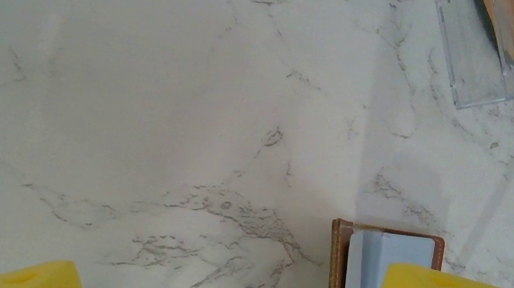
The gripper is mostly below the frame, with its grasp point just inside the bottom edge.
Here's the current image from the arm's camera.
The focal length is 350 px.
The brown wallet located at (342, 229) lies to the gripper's right.
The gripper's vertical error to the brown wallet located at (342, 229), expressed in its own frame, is 2 inches down.
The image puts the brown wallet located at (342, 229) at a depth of 8 inches.
